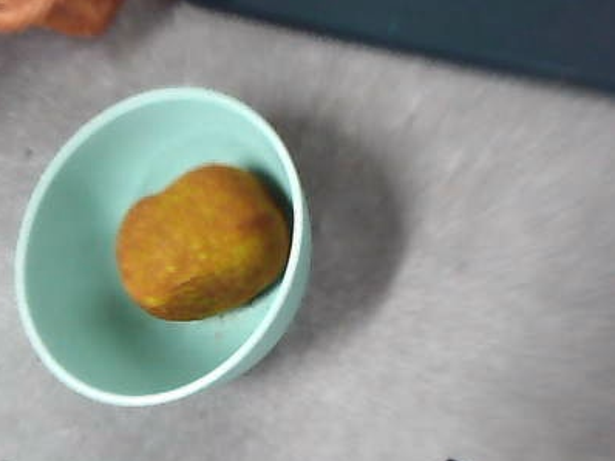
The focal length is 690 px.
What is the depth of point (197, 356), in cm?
28.4
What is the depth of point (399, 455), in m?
0.25
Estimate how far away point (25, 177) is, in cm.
36.0
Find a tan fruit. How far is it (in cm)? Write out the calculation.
Pixel: (203, 243)
Edge pixels: (127, 290), (276, 203)
Apparent size = √((276 - 127)² + (290 - 203)²) = 173 px
Physical size ≈ 6.7 cm
Depth = focal length × physical size / apparent size = 690 × 6.7 / 173 = 26.7 cm
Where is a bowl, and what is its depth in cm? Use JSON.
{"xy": [116, 355], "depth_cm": 28.0}
